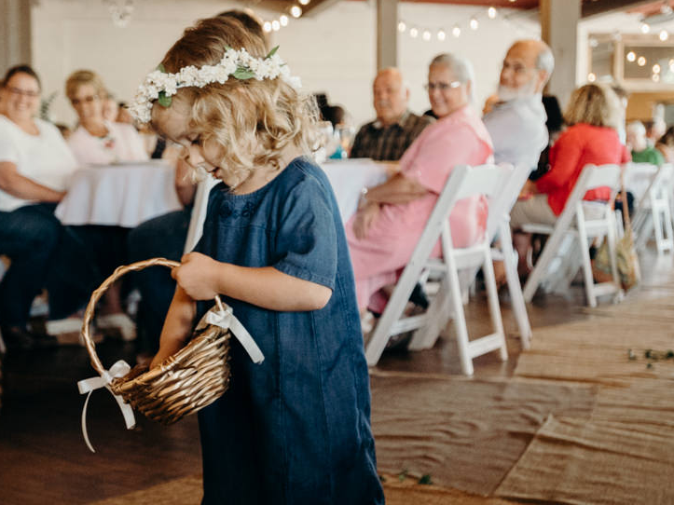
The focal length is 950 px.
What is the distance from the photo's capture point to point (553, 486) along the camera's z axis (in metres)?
2.55

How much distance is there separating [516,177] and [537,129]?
0.73 metres

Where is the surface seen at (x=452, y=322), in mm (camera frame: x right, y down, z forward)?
(627, 386, 5217)

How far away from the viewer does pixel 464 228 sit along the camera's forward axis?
401cm

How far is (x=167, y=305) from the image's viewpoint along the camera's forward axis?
11.7ft

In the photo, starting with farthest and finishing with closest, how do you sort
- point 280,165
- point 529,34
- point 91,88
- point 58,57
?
point 529,34 → point 58,57 → point 91,88 → point 280,165

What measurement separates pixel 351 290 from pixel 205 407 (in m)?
0.31

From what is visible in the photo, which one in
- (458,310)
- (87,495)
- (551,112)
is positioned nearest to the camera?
(87,495)

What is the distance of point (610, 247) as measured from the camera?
19.4 feet

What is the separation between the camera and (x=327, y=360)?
1477 millimetres

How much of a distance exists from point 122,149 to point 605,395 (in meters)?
3.39

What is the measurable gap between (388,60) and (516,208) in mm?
7176

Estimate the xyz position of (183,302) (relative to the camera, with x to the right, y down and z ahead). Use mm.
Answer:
(-248, 80, 1508)

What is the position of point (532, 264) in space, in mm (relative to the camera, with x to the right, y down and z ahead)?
(1401, 87, 6915)

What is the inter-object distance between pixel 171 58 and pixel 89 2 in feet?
46.2

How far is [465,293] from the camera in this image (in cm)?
478

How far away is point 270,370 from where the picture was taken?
56.5 inches

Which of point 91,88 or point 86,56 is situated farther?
point 86,56

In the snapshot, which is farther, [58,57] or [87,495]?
[58,57]

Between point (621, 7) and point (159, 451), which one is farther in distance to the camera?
point (621, 7)

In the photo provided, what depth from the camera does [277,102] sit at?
1.46 m

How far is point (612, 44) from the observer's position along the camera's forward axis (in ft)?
62.6

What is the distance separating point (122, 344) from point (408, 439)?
1.86m
